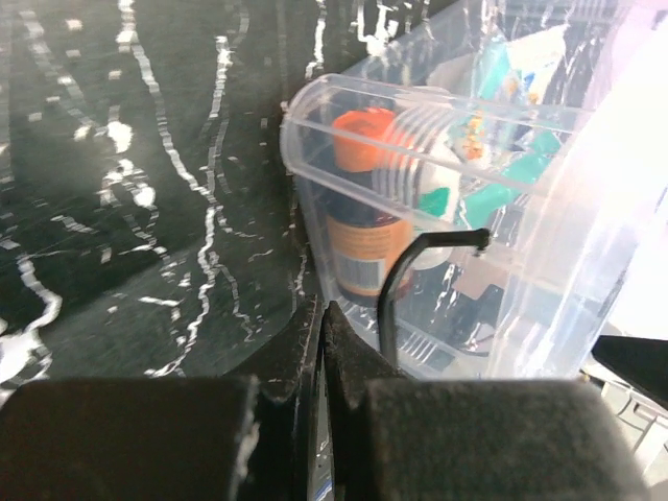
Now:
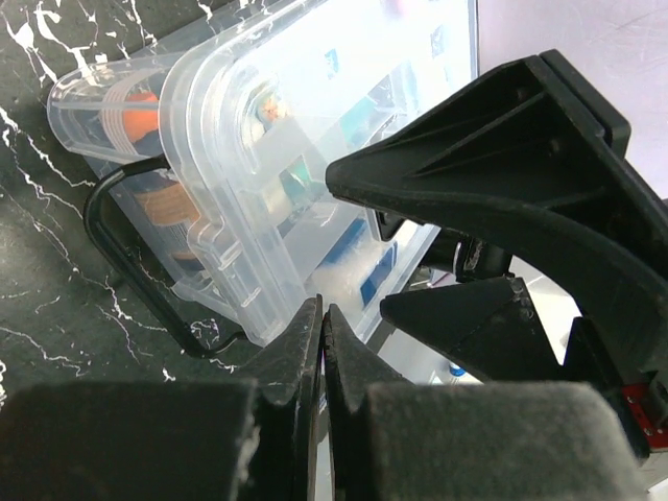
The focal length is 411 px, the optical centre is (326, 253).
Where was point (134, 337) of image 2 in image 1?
hidden
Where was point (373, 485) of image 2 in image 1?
on the gripper
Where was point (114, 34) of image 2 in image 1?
[408, 6]
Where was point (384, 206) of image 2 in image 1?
moved
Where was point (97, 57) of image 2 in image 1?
[391, 22]
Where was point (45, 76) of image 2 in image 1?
[356, 23]
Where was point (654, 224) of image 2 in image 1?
moved
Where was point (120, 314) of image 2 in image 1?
[298, 287]
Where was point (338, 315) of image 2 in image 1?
on the gripper
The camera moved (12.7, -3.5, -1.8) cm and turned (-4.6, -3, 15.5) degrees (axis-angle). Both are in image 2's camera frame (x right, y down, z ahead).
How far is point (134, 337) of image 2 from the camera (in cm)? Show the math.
In image 1: hidden, so can't triangulate
Estimated depth ≈ 26.2 cm
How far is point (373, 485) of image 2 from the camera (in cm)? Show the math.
In image 1: it moves with the camera, so can't triangulate
Estimated depth ≈ 2.9 cm
